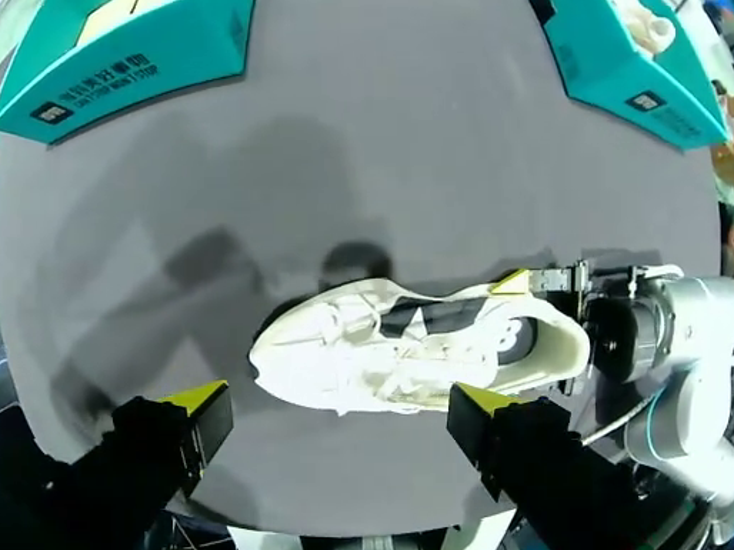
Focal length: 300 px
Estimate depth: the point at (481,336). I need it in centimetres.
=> It's roughly 21.4 cm from the lens.
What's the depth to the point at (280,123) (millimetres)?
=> Approximately 266 mm.
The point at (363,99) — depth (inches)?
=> Looks like 10.6 in.
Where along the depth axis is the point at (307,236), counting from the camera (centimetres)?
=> 28.0 cm from the camera.
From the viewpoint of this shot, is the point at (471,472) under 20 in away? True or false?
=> true
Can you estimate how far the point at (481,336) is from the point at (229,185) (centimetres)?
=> Roughly 26.7 cm in a straight line.
